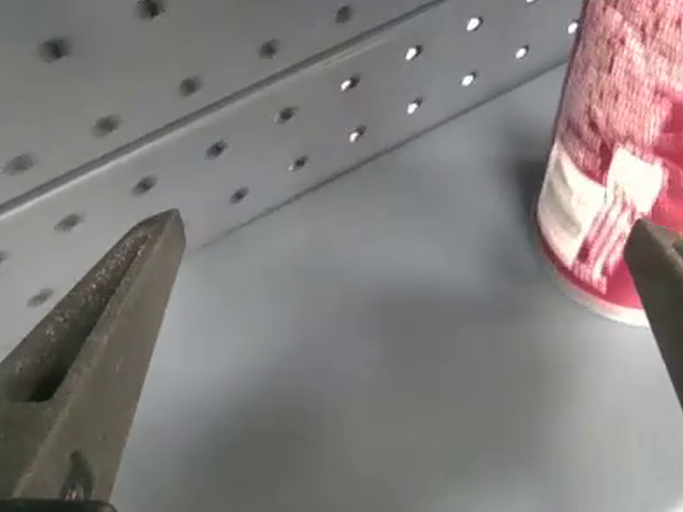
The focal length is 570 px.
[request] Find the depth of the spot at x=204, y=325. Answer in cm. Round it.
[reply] 19 cm.
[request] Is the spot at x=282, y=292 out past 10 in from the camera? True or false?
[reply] False
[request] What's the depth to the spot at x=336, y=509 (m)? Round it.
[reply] Roughly 0.16 m from the viewpoint.
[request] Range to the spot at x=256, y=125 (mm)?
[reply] Approximately 181 mm.
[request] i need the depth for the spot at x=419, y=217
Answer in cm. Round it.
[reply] Maybe 21 cm.
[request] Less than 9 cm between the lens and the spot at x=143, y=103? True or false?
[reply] False
